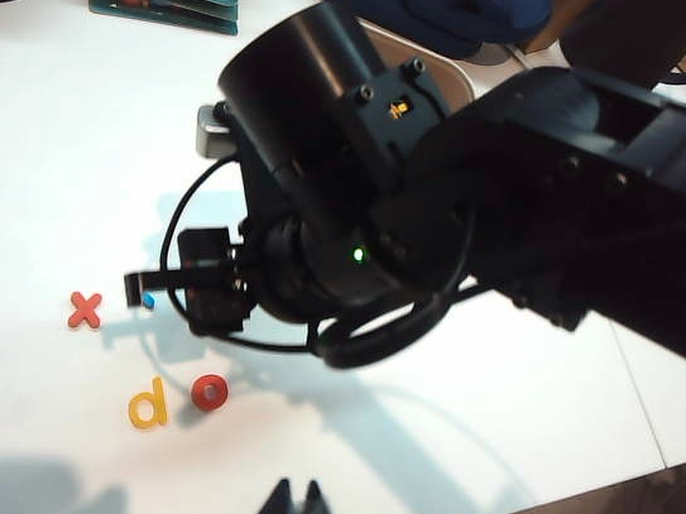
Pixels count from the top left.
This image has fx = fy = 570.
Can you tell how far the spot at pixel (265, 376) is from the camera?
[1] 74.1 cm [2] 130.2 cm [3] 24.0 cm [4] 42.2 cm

4

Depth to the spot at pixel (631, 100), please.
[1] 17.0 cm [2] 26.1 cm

1

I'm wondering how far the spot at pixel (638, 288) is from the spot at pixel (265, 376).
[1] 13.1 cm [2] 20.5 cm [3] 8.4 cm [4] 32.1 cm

4

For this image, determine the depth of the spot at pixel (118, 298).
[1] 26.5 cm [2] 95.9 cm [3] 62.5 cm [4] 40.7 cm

4

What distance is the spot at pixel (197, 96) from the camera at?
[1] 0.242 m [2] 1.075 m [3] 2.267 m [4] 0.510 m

4

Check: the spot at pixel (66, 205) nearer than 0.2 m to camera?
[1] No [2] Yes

1

